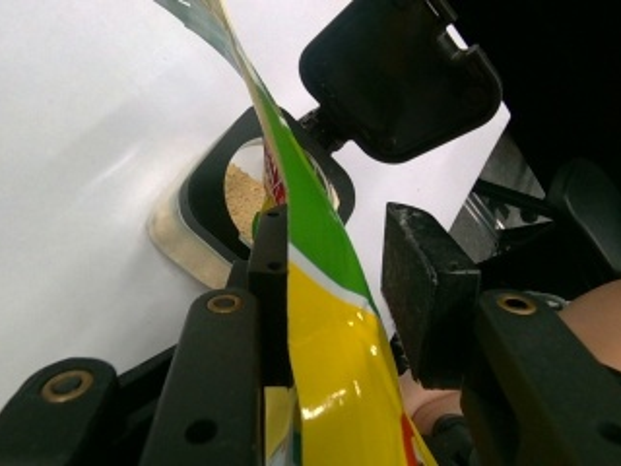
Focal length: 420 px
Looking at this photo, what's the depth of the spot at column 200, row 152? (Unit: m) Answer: 0.265 meters
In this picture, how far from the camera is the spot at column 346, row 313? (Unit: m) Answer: 0.079 meters
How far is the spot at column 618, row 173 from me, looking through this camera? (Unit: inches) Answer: 45.1 inches
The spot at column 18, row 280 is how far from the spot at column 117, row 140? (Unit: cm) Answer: 9.1 centimeters
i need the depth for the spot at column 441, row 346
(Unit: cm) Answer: 8.3 centimeters
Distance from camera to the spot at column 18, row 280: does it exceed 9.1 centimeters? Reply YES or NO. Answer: YES
